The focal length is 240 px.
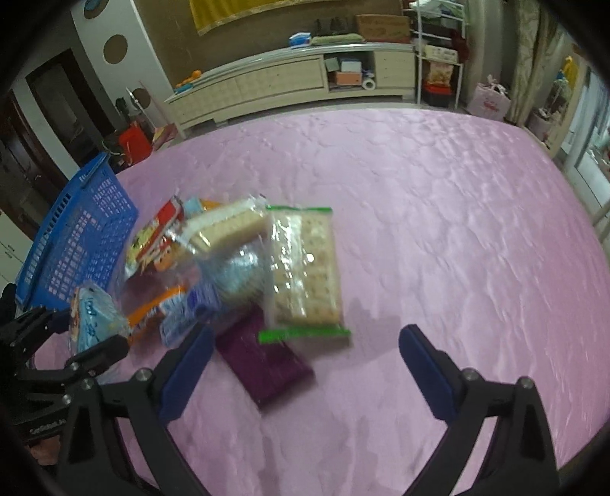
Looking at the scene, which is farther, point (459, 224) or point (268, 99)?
point (268, 99)

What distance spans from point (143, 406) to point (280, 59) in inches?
62.56

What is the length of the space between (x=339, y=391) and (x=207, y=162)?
39.6 centimetres

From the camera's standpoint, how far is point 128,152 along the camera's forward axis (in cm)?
137.1

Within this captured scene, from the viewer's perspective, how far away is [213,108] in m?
1.290

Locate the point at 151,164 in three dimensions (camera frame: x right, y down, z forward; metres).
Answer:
(-0.372, -0.228, 0.435)

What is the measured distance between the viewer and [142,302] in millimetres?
237

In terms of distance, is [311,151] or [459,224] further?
[311,151]

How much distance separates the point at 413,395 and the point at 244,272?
6.95 inches

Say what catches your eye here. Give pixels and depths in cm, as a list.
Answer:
- purple wrapper (262, 363): 17.1 cm
- long cracker pack (305, 267): 19.4 cm

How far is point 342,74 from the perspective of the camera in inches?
44.07

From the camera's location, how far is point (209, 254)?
0.193m

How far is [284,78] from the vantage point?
1.140 meters

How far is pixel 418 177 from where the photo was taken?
25.3cm

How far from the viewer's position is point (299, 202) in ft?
0.872

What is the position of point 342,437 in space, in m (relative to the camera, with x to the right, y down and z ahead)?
(0.028, 0.135, 0.139)

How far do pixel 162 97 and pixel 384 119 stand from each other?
2084mm
